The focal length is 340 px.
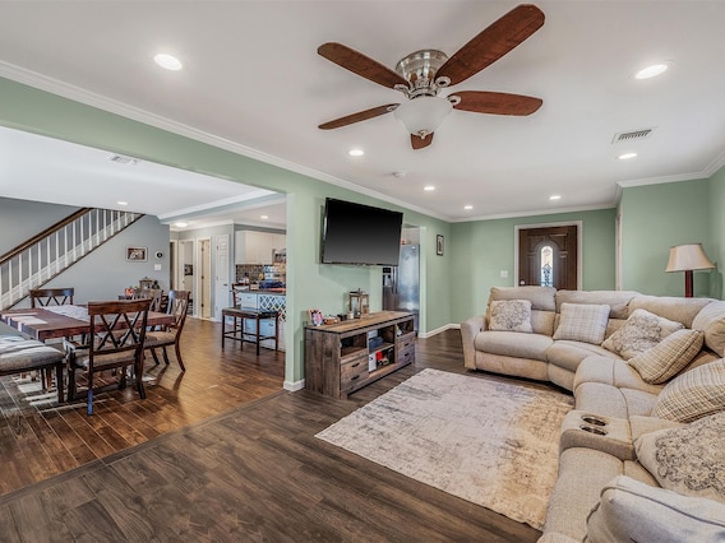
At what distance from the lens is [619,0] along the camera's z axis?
1.42m

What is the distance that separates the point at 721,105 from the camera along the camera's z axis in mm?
2362

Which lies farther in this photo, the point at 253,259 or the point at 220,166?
the point at 253,259

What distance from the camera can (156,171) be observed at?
4085 mm

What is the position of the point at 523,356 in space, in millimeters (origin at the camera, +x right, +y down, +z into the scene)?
(1772, 936, 3818)

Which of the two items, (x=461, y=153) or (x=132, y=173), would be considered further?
(x=132, y=173)

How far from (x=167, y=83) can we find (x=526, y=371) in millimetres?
4124

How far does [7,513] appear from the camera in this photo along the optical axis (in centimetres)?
170

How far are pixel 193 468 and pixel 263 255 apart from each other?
262 inches

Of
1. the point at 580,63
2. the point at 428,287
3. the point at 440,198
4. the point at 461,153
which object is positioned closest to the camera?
the point at 580,63

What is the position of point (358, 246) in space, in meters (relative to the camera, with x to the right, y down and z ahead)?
(-0.06, -0.30, 4.06)

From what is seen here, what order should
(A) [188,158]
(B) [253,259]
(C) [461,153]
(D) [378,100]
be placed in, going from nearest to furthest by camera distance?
(D) [378,100] < (A) [188,158] < (C) [461,153] < (B) [253,259]

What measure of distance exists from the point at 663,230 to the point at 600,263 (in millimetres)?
2048

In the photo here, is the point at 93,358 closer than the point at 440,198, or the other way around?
the point at 93,358

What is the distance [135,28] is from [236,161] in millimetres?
1486

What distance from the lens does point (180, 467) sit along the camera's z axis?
2.11 metres

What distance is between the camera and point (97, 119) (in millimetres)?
2138

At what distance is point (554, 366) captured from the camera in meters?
3.55

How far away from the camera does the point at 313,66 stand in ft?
5.94

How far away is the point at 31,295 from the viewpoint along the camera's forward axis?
442 cm

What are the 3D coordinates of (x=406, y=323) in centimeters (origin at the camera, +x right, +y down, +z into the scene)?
(57, 69, 454)

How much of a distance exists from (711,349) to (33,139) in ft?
18.3

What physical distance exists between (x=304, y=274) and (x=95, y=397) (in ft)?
7.67
